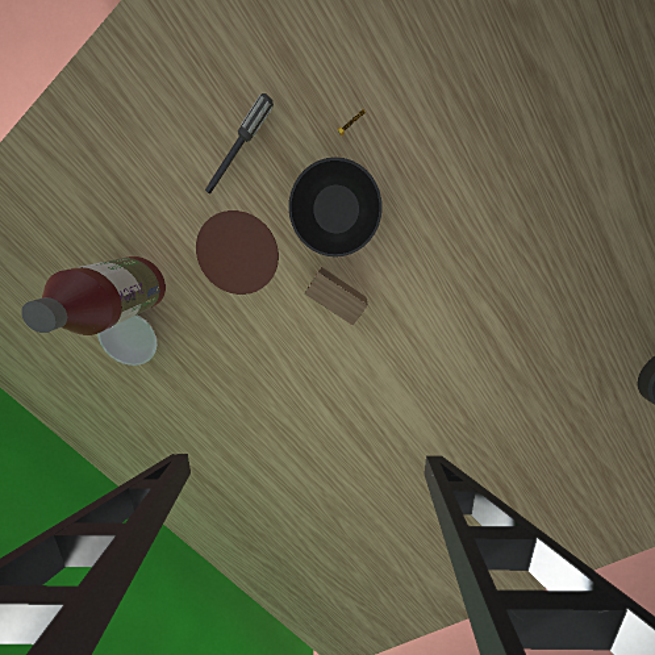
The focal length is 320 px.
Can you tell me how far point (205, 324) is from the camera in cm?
45.0

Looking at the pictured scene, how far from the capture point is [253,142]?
371 millimetres

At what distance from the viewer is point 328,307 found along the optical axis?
0.39 m

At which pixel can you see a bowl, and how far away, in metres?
(334, 207), 0.385 metres

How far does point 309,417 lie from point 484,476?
0.30m

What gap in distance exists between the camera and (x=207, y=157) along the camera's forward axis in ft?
1.24

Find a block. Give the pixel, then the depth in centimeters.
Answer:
(337,296), 38.4 centimeters

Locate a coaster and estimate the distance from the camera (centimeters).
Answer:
(237, 251), 41.0 centimeters

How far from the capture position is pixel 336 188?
14.88 inches

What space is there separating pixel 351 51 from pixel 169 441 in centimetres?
57.7

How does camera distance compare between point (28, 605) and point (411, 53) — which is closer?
point (28, 605)

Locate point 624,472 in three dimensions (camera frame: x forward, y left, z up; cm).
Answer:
(49.4, -46.8, -23.1)

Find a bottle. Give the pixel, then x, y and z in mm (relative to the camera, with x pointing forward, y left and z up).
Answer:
(96,296), at (326, 229, 30)

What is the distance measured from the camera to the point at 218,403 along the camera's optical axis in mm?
492

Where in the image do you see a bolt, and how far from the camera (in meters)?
(350, 122), 0.353 meters

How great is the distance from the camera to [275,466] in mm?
527

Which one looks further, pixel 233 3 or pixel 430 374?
pixel 430 374

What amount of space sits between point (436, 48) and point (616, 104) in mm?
203

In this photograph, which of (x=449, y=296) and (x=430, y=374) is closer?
(x=449, y=296)

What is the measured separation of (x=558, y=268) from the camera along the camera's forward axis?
0.40 meters

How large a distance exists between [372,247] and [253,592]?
2.276 feet

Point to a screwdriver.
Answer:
(245, 134)

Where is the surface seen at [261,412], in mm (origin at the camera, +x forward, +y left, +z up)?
(493, 101, -131)
